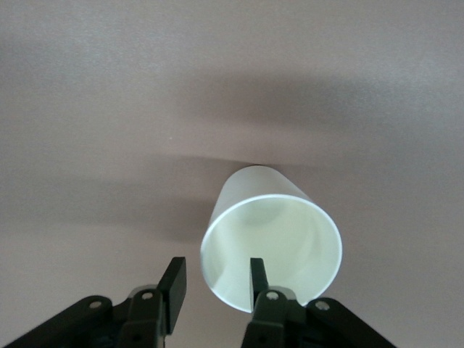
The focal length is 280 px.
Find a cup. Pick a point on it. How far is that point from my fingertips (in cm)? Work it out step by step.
Where the fingertips would meet: at (216, 283), depth ≈ 16.4 cm
Cup: at (264, 219), depth ≈ 23.2 cm
Ahead = object depth - fingertip depth = 23.2 - 16.4 = 6.8 cm
Right of the fingertips ≈ 3.6 cm
Down from the fingertips ≈ -2.8 cm
Distance = √(ahead² + right² + down²) = √(6.8² + 3.6² + (-2.8)²) = 8.2 cm
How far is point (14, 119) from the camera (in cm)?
19.9
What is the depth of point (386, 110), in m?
0.212
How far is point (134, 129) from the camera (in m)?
0.207
